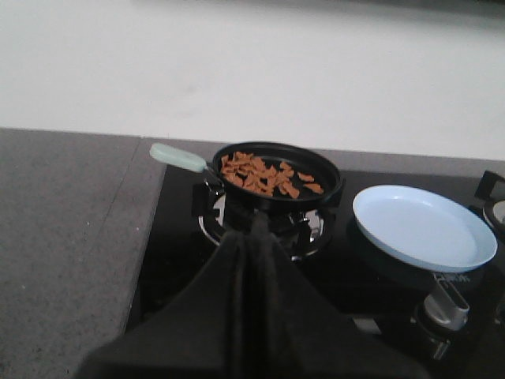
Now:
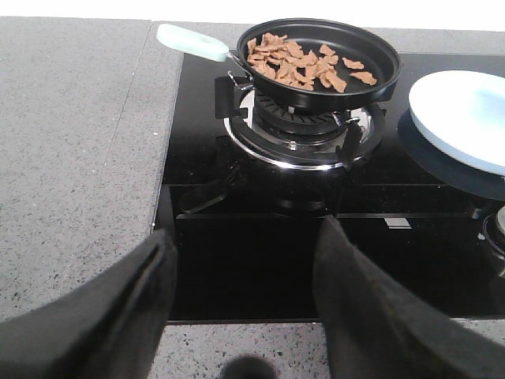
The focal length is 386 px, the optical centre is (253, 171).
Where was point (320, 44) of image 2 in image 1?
[280, 161]
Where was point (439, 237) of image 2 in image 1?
[378, 321]
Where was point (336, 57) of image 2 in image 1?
[292, 171]
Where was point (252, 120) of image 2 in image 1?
[223, 219]
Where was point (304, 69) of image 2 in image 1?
[266, 179]
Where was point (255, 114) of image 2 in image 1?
[225, 214]
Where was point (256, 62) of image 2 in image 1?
[228, 173]
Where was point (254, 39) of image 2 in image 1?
[227, 156]
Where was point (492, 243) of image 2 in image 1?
[423, 326]
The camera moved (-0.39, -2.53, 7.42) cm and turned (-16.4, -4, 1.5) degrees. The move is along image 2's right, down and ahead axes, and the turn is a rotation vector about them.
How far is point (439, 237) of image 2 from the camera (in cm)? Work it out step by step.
Match in image 1: (378, 321)
Lens distortion: small
With the camera's turn undone = (378, 321) rotated by (16.4, 4, -1.5) degrees = (402, 202)
Parallax in x = 402 - 439 = -37 px
Pixels from centre = 402 - 253 = 149 px
Depth = (focal length * move right - pixels from centre * move ahead) / parallax = (386 * (-0.39) - 149 * 7.42) / (-37) = (-150.54 - 1105.58) / (-37) = -1256.12 / (-37) = 33.9 cm
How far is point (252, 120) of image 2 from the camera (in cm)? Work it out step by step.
Match in image 1: (223, 219)
Lens distortion: small
With the camera's turn undone = (223, 219) rotated by (16.4, 4, -1.5) degrees = (250, 108)
Parallax in y = 108 - 120 = -12 px
Pixels from centre = 108 - 171 = -63 px
Depth = (focal length * move down - pixels from centre * move ahead) / parallax = (386 * (-2.53) - (-63) * 7.42) / (-12) = (-976.58 - (-467.46)) / (-12) = -509.12 / (-12) = 42.4 cm
